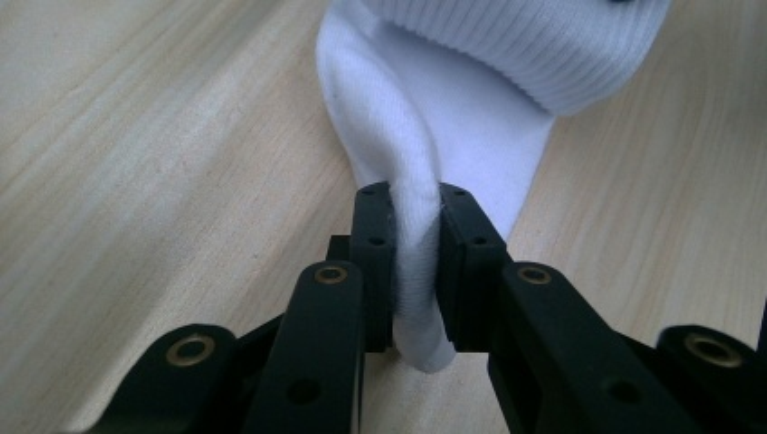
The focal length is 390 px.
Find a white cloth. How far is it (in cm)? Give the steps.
Pixel: (440, 118)
Endpoints: (319, 43), (530, 177)
Size in pixels = √((530 − 319)² + (177 − 43)²) = 250 px
Physical size ≈ 7.1 cm
Distance = focal length × physical size ÷ size in pixels = 390 × 7.1 ÷ 250 = 11.1 cm
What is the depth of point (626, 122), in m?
0.149
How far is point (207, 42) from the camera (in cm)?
11.7
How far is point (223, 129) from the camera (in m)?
0.112
